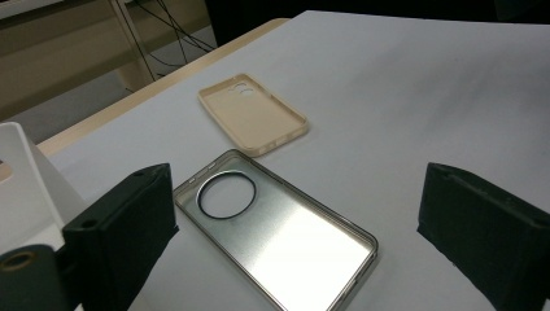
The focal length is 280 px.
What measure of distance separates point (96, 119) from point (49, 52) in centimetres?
121.6

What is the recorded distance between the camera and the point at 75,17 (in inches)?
51.70

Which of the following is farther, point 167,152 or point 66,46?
point 66,46

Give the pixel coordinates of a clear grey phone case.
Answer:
(279, 233)

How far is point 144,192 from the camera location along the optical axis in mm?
77

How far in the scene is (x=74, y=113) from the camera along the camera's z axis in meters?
1.941

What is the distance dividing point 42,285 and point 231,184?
8.54 inches

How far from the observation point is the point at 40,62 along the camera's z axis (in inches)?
50.85

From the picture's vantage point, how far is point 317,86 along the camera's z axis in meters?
0.380

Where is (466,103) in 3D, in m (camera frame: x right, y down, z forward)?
(0.210, -0.058, 0.305)

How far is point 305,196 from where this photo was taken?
9.54 inches

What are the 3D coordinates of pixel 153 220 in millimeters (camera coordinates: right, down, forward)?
(-34, 18, 80)

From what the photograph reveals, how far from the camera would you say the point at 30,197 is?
0.250m

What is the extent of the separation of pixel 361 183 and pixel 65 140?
423mm

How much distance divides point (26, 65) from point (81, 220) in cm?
166.5

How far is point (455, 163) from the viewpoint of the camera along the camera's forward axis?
0.245 metres

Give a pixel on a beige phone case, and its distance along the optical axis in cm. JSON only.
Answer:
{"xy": [253, 112], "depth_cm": 35.4}

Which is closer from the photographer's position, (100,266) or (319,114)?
(100,266)

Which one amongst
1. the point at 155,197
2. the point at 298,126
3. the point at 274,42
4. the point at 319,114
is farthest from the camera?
the point at 274,42
